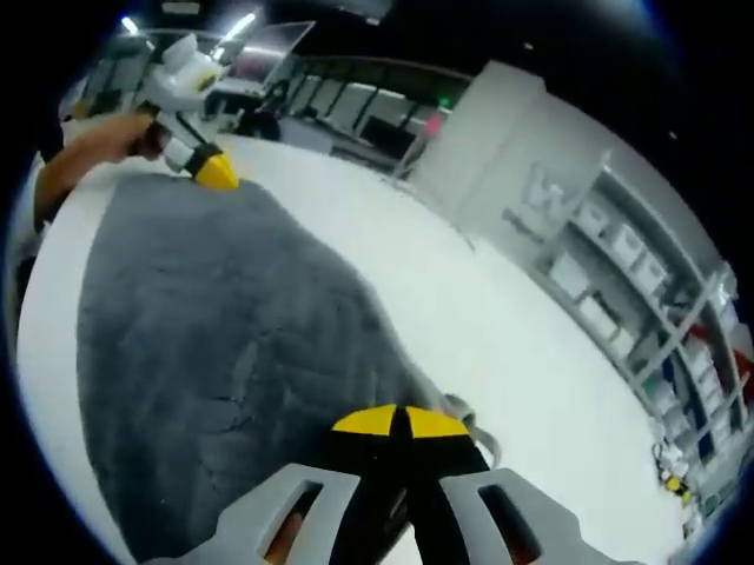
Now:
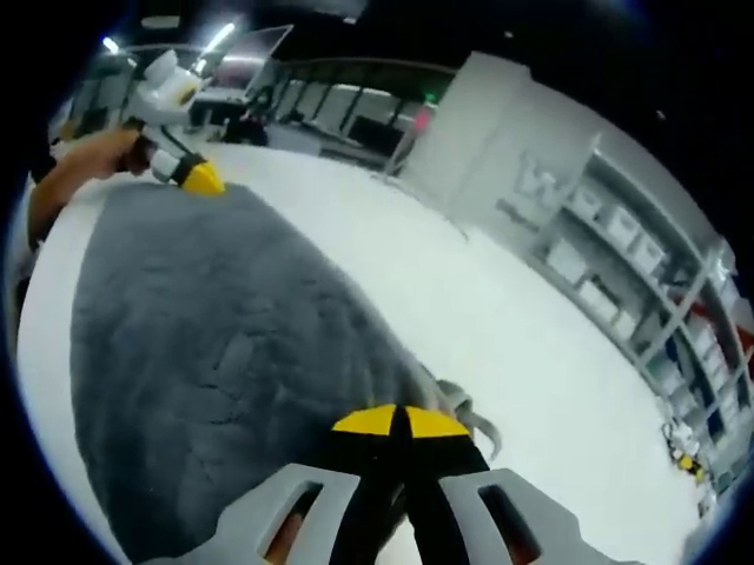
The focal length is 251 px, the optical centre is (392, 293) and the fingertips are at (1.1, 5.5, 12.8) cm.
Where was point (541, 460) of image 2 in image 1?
[537, 473]
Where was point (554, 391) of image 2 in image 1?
[552, 407]
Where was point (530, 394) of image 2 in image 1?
[530, 409]
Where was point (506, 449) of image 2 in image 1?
[505, 461]
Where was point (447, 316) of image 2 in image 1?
[452, 326]
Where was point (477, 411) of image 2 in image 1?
[480, 425]
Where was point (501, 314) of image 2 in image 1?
[504, 328]
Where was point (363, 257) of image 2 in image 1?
[373, 263]
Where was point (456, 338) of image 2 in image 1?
[461, 349]
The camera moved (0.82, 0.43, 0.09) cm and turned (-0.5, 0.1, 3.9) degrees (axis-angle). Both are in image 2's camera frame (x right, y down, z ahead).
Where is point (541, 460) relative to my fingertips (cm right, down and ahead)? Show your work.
Same point in image 1: (537, 473)
Lens distortion: too large to triangulate
Depth ≈ 14.0 cm
Right of the camera ≈ 11.9 cm
Down from the camera ≈ 13.4 cm
From the fingertips = (right, down, depth) - fingertips = (11.9, 13.4, 14.0) - (1.1, 5.5, 12.8) = (10.8, 7.9, 1.2) cm
Between the fingers? no
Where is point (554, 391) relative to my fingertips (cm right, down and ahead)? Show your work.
Same point in image 1: (552, 407)
Lens distortion: too large to triangulate
Depth ≈ 23.3 cm
Right of the camera ≈ 19.0 cm
Down from the camera ≈ 11.5 cm
From the fingertips = (right, down, depth) - fingertips = (19.0, 11.5, 23.3) - (1.1, 5.5, 12.8) = (17.9, 6.0, 10.5) cm
Between the fingers? no
